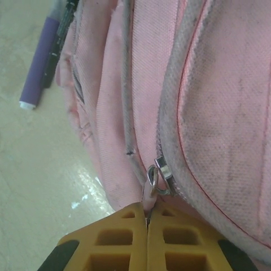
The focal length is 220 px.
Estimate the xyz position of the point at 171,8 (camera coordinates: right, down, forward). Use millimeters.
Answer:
(13, -44, 76)

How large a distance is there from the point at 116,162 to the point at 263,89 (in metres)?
0.070

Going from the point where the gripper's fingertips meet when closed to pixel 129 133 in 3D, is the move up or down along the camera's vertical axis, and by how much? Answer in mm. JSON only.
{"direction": "up", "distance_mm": 36}

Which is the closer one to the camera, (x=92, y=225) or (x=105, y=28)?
(x=92, y=225)

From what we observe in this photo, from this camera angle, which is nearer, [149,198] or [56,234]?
[149,198]

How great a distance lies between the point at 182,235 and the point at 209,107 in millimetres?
43

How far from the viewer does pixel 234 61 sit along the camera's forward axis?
0.069 m

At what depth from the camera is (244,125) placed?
6.8 centimetres

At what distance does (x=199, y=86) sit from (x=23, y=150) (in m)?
0.211

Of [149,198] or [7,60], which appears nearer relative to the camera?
[149,198]

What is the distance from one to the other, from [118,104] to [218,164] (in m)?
0.057

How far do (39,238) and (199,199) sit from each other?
0.608 feet

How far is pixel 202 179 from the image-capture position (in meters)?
0.065

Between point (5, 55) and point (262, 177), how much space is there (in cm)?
30.3

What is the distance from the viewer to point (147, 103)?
84mm

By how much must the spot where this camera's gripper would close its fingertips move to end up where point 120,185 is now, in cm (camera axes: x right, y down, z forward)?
(-1.4, -1.1, 1.5)

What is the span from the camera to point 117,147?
10.6 cm

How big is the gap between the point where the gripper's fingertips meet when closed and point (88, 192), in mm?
107

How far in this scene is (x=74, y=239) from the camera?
0.214ft

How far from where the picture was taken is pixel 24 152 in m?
0.228

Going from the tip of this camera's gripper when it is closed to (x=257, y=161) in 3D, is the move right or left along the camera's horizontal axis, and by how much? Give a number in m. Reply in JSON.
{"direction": "right", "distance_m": 0.031}

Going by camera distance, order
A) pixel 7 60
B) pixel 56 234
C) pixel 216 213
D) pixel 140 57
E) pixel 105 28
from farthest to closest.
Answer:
pixel 7 60
pixel 56 234
pixel 105 28
pixel 140 57
pixel 216 213

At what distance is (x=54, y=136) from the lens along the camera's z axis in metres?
0.216

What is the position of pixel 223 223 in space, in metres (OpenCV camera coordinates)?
(0.024, 0.024, 0.060)

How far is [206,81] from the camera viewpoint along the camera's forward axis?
68mm

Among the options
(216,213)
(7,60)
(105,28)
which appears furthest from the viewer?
(7,60)

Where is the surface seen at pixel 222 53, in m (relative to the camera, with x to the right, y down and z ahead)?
(0.028, -0.026, 0.068)
